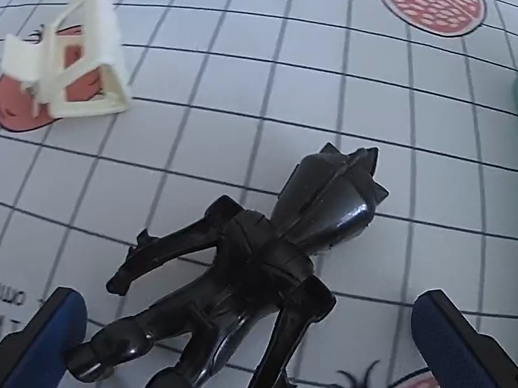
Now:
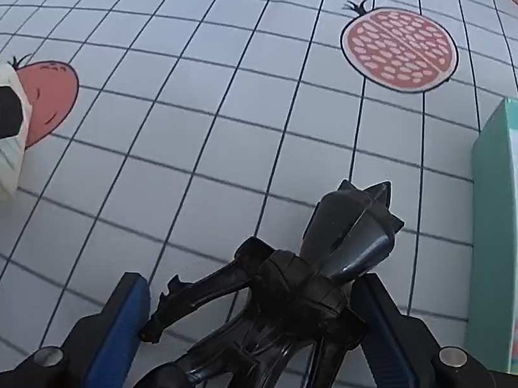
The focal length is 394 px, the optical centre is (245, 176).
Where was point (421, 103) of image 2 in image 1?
[461, 46]
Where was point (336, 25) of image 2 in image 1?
out of view
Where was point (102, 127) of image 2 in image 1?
[156, 81]
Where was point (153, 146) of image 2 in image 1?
[215, 95]
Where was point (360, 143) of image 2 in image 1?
[415, 82]
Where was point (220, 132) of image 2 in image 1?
[282, 77]
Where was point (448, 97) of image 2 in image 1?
[484, 40]
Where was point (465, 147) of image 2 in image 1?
[507, 86]
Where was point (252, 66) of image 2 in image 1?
[300, 15]
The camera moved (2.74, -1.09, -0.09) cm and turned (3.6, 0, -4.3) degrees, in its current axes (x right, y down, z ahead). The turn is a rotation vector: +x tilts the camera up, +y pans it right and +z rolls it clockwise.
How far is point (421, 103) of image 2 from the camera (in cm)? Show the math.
Same point in image 1: (461, 46)
Lens distortion: too large to triangulate
Depth ≈ 16.4 cm
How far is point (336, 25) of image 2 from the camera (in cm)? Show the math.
Same point in image 1: out of view, so can't triangulate
Depth ≈ 19.2 cm
